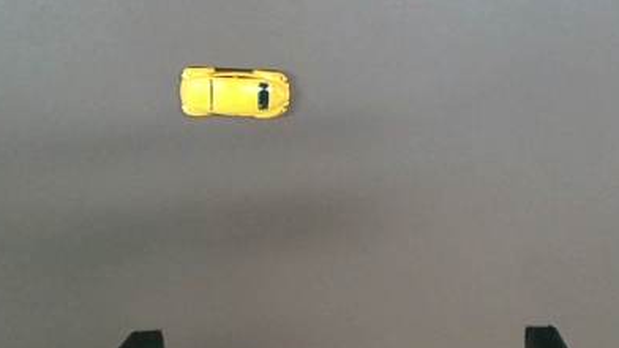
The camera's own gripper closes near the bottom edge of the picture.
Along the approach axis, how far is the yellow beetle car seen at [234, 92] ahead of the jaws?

41.4 cm

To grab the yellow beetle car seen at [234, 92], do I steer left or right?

left

